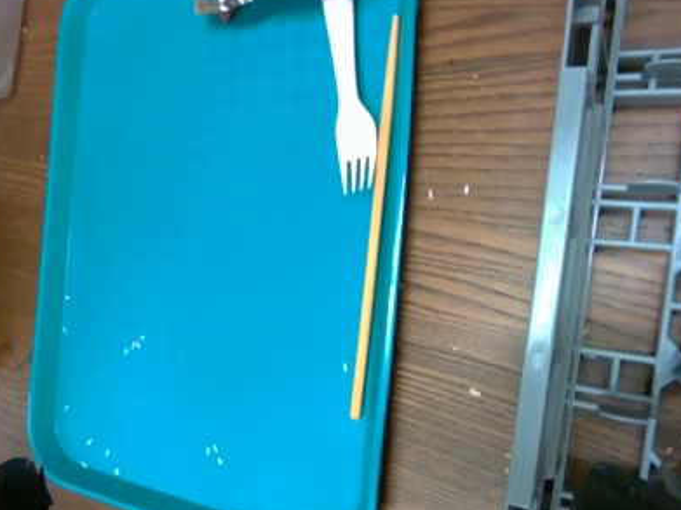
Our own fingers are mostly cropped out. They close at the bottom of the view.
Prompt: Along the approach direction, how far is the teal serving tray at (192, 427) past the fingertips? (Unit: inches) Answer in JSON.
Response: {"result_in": 9.6}

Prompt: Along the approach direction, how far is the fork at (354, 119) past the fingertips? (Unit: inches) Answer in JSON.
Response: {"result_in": 10.8}

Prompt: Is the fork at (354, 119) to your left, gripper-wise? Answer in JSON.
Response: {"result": false}

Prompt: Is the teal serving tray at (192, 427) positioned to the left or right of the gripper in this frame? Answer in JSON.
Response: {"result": "left"}

